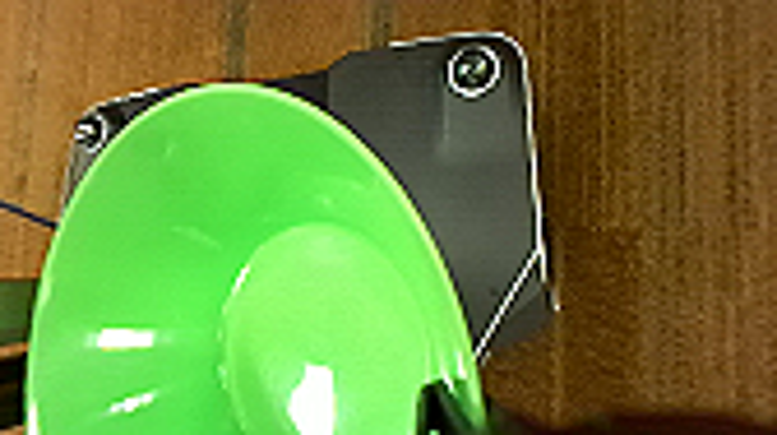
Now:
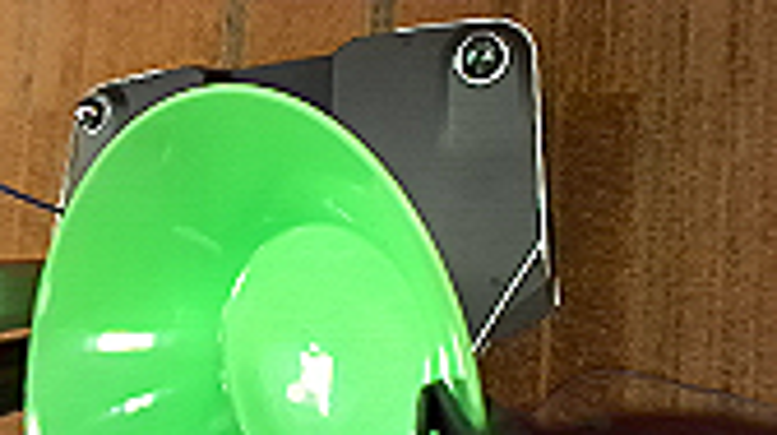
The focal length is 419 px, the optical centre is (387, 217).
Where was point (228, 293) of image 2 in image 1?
moved
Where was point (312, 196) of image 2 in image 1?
moved
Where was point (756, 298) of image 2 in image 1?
out of view
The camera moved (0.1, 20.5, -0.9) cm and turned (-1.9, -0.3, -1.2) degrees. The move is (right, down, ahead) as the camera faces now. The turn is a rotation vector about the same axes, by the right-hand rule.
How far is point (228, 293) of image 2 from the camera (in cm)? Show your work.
In image 1: it moved, so can't triangulate
Estimated depth ≈ 18.6 cm
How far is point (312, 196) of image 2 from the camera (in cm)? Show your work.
In image 1: it moved, so can't triangulate
Estimated depth ≈ 17.2 cm
